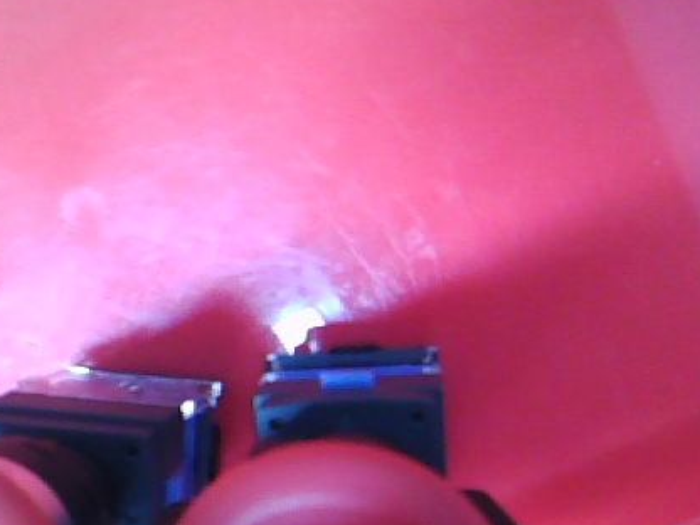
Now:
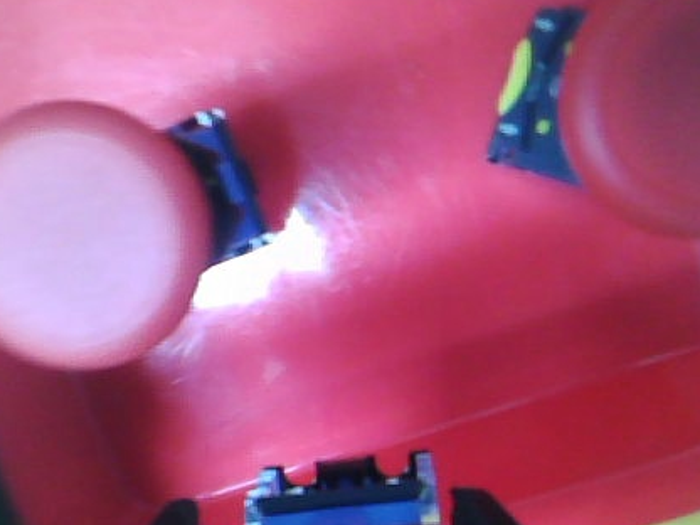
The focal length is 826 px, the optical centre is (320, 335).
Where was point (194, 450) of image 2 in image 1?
out of view
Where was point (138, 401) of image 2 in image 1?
out of view
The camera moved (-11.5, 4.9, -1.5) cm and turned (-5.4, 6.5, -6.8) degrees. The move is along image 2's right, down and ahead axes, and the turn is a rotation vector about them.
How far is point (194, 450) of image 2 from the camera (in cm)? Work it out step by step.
Match in image 1: out of view, so can't triangulate
Estimated depth ≈ 20.5 cm
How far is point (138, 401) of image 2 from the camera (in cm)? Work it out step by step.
Match in image 1: out of view, so can't triangulate
Estimated depth ≈ 20.2 cm
